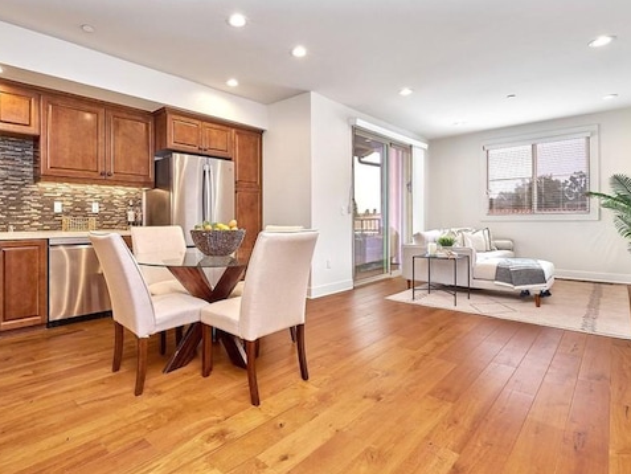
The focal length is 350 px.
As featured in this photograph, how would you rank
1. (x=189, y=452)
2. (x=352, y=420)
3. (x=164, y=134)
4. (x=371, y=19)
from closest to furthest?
(x=189, y=452)
(x=352, y=420)
(x=371, y=19)
(x=164, y=134)

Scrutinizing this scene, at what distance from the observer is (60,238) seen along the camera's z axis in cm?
297

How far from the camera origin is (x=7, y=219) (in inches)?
122

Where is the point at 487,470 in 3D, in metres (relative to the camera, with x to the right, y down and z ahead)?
(0.66, 0.91, 1.49)

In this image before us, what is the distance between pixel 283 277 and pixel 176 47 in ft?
8.14

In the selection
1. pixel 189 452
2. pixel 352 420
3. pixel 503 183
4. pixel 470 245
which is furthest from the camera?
pixel 503 183

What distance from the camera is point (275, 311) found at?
6.62ft

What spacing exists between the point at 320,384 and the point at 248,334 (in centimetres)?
59

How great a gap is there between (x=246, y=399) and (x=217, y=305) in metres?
0.57

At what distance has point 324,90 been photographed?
170 inches

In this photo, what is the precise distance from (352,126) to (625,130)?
13.2 ft

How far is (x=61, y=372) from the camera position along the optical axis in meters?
2.14

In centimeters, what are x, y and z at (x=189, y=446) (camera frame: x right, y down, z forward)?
(-55, 91, 151)

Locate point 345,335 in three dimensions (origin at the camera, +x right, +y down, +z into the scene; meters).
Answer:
(0.24, 0.83, 3.06)

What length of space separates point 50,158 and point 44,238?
0.79 metres

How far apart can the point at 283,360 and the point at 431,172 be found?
5.94 meters

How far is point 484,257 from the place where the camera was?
202 inches

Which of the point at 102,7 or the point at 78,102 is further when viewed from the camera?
the point at 78,102

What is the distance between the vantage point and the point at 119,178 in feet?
11.7

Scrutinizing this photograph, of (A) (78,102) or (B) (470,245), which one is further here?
(B) (470,245)

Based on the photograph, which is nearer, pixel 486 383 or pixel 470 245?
pixel 486 383

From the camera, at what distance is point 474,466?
1509mm

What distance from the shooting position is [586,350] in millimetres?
2863
